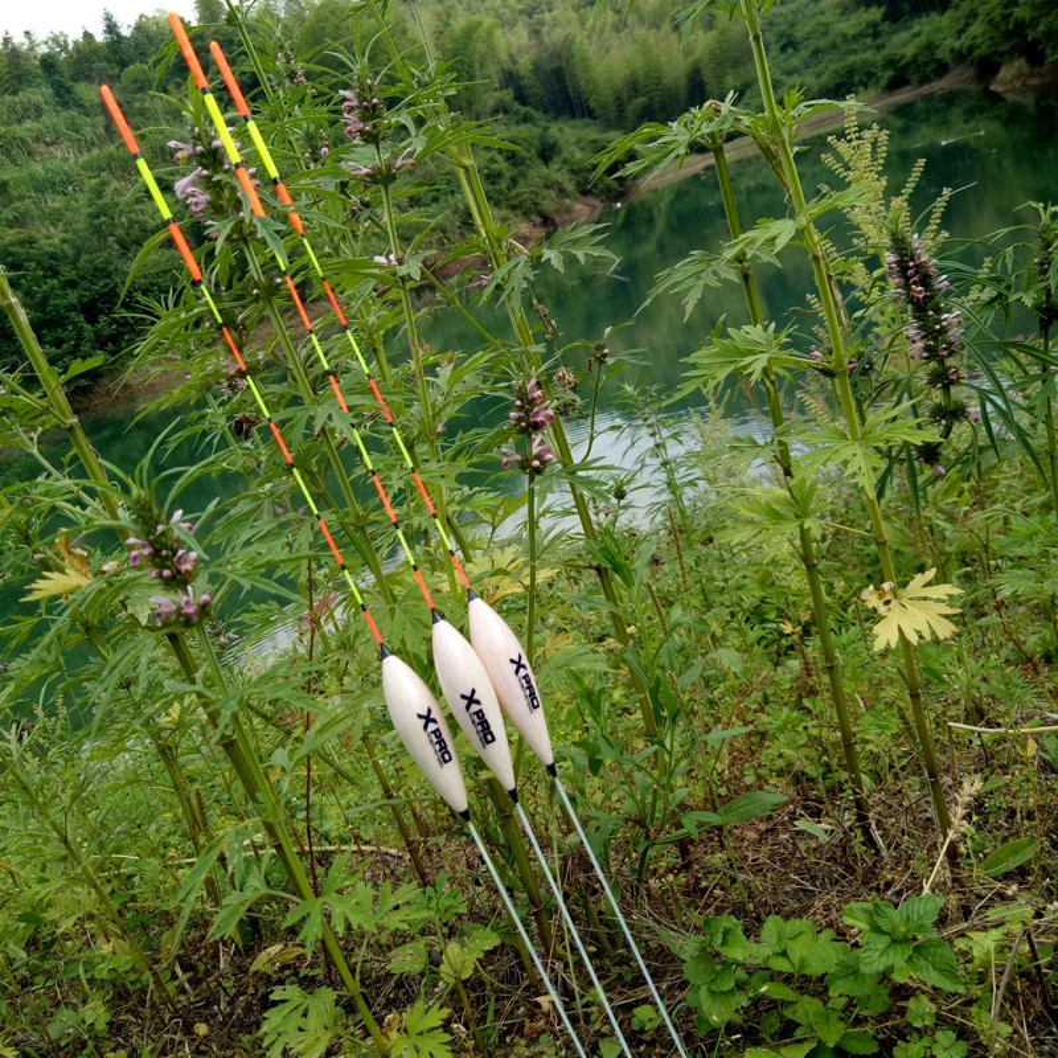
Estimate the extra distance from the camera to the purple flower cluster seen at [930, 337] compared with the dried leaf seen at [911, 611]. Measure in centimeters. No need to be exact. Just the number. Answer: 22
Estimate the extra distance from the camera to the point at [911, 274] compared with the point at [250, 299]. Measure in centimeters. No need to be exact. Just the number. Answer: 23
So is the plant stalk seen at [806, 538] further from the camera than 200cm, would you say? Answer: No.
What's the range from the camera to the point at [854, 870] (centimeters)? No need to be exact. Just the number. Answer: 113
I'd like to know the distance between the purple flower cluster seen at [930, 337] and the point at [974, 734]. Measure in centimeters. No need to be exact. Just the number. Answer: 42
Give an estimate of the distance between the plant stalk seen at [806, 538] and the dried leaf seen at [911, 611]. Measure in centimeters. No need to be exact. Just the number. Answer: 13
